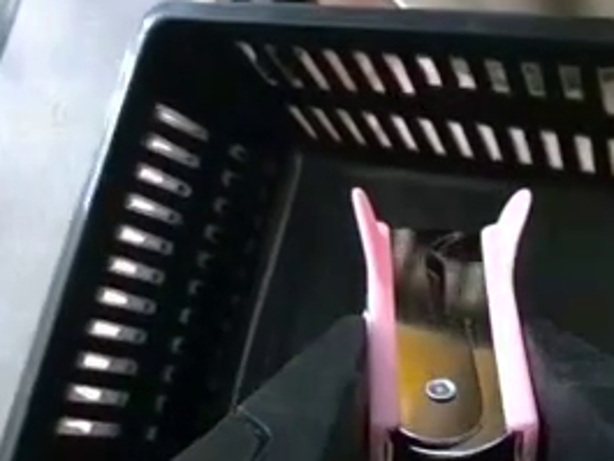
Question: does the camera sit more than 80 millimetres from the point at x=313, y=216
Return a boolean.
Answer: true

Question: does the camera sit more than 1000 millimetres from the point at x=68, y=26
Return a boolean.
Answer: true

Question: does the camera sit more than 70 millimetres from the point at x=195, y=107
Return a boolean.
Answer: true

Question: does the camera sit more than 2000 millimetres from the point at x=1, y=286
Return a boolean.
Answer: false

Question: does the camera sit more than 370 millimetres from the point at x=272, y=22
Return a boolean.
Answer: false

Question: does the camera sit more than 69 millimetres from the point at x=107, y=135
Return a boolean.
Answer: true

